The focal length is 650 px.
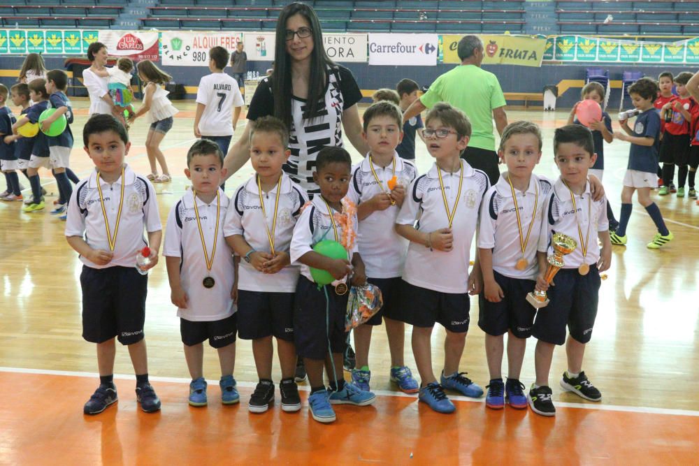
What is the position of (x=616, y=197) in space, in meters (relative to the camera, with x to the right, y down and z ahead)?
(3.58, -0.48, 8.71)

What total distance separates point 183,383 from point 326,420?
896 millimetres

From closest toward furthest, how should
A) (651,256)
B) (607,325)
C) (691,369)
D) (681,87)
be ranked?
(691,369) < (607,325) < (651,256) < (681,87)

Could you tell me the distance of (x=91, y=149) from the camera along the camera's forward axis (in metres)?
3.06

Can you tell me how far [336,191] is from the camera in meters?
3.05

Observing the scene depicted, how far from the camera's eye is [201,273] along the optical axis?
315 centimetres

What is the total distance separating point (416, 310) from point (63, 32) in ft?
71.4

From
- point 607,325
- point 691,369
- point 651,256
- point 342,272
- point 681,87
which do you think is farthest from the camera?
point 681,87

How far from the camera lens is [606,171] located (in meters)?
10.7

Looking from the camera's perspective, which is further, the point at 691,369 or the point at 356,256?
the point at 691,369

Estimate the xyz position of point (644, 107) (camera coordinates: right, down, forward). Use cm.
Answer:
(284, -120, 625)

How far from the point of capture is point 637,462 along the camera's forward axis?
2.79 metres

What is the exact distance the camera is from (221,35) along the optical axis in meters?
20.3

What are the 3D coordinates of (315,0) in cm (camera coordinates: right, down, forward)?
(-120, -823, 2298)

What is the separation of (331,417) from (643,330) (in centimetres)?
240

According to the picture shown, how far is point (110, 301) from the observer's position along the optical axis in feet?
10.2

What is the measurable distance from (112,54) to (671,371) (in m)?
20.2

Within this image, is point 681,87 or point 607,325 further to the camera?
point 681,87

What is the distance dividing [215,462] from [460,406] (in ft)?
4.12

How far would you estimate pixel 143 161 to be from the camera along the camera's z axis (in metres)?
10.9

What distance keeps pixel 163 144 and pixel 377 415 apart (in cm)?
1062

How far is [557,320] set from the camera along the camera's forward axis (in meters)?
3.20

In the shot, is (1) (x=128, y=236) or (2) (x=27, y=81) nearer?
(1) (x=128, y=236)
